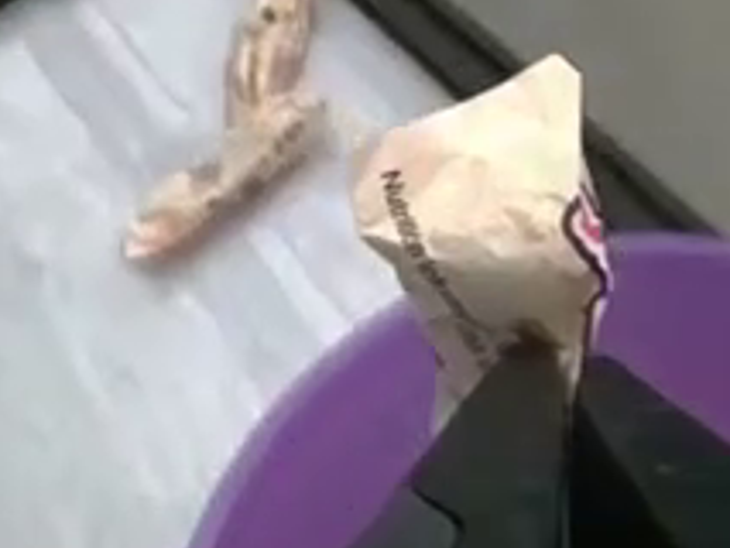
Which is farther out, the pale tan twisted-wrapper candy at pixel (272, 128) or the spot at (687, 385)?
the pale tan twisted-wrapper candy at pixel (272, 128)
